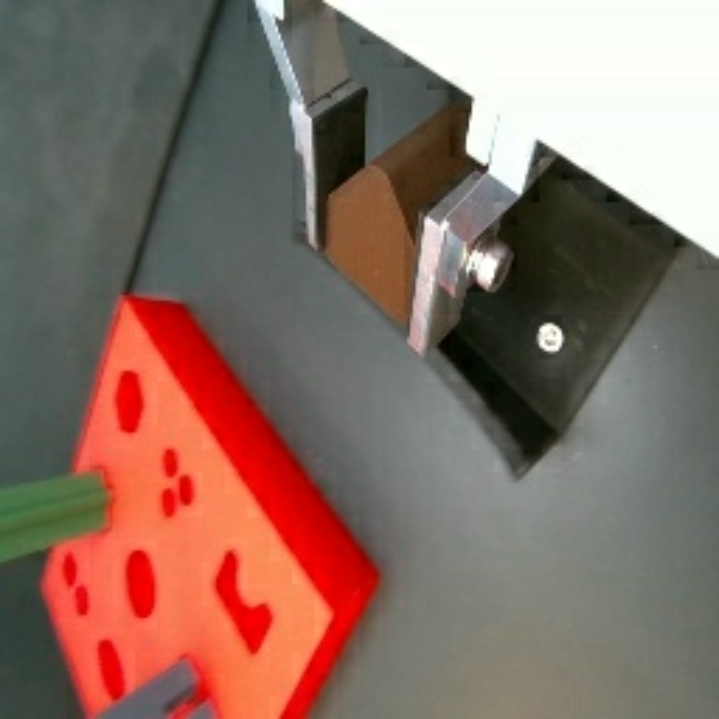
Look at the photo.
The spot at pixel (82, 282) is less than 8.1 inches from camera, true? no
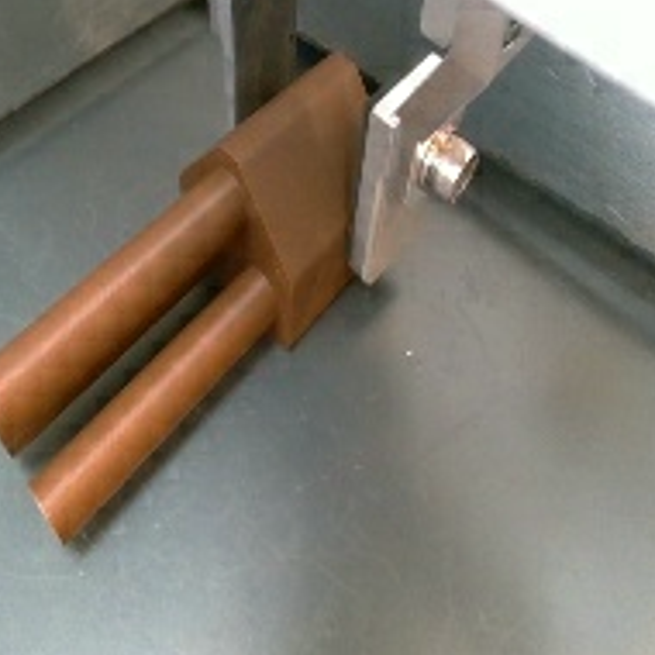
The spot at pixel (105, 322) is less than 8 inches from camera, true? yes
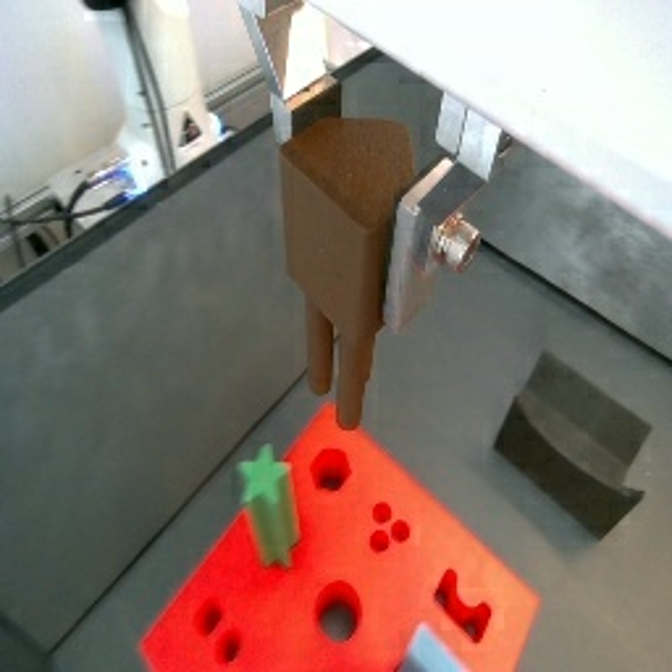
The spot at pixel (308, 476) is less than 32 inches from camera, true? yes
